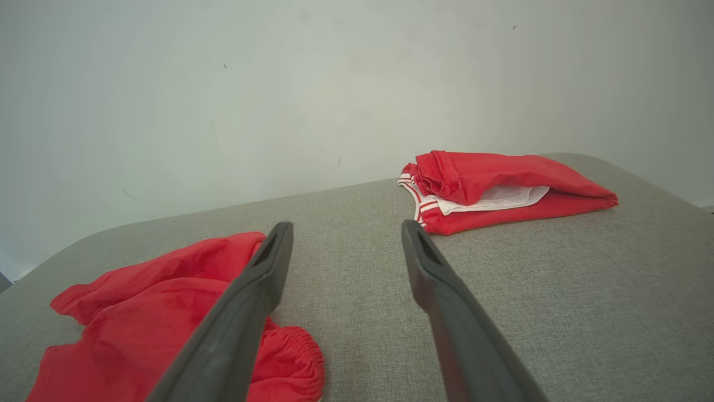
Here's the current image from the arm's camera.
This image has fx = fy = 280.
nearest pick (the spot at [400, 353], the spot at [110, 205]):
the spot at [400, 353]
the spot at [598, 301] to the spot at [174, 144] straight line:
725 mm
distance camera to the spot at [355, 128]:
561 mm
